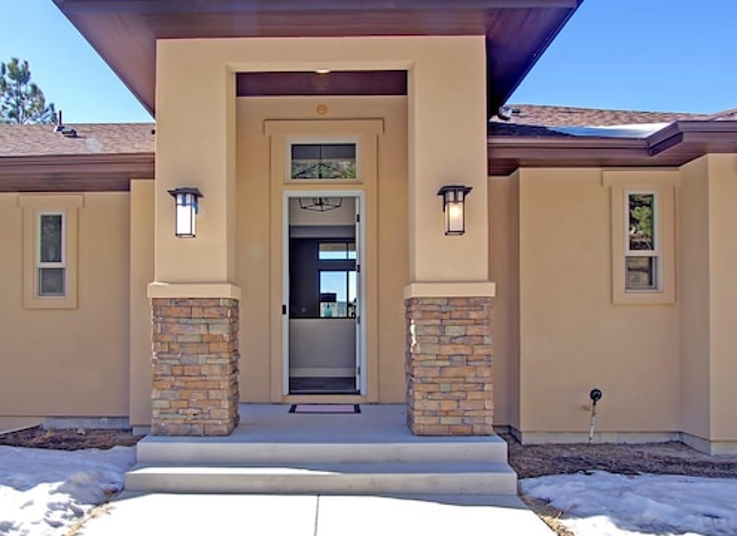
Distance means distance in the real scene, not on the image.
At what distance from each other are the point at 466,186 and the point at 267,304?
2772 mm

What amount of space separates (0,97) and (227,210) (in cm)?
2218

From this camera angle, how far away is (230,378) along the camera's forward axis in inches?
216

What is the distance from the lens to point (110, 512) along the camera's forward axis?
4.33 m

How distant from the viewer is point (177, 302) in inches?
212

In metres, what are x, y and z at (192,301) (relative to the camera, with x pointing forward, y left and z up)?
(5.40, 1.54, -0.29)

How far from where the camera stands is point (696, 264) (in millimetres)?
6606

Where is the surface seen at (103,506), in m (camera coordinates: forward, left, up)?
(4.46, 1.95, -1.76)

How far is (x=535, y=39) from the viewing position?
589cm

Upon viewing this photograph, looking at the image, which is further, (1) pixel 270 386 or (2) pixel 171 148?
(1) pixel 270 386

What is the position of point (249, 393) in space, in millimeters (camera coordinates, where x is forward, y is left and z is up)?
(6995, 1349, -1424)

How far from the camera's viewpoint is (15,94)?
23.1m

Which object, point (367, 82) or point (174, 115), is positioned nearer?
point (174, 115)

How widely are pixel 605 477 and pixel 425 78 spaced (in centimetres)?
375

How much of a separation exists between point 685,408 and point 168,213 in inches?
221

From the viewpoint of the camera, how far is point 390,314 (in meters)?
7.15

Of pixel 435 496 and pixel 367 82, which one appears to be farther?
pixel 367 82

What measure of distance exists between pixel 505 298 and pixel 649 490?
267 cm

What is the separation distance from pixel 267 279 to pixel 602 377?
381cm

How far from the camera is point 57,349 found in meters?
7.20

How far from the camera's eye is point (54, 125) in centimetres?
976
